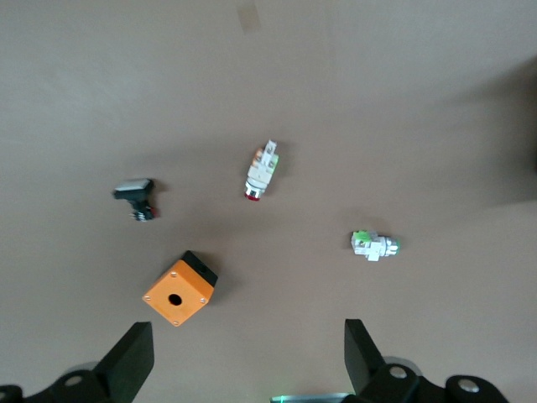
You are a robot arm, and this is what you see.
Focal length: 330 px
[request] To pick up the red button, how wide is it across in millimetres? Format: JSON
[reply] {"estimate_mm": 32}
[request] Check the length of the red button. Report lengths in millimetres. Format: JSON
[reply] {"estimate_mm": 86}
[request] Tell me the width of the orange box in the real world. Report lengths in millimetres. Format: JSON
[reply] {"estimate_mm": 99}
[request] What is the distance between the camera and the white cap in millimetres? Format: JSON
[reply] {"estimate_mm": 466}
